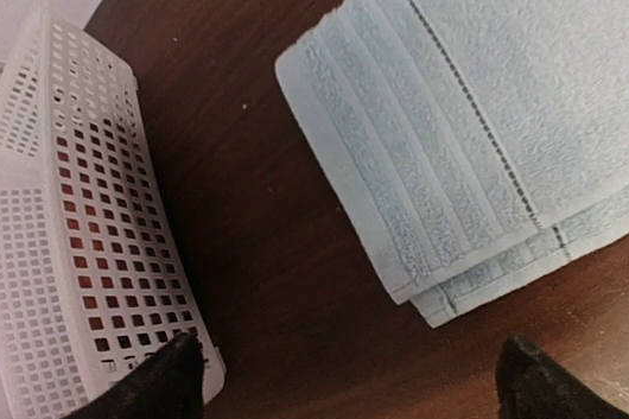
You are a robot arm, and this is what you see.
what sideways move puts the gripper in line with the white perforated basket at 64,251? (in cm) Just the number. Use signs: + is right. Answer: -13.4
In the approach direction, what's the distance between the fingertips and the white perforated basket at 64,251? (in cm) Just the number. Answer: 5.6
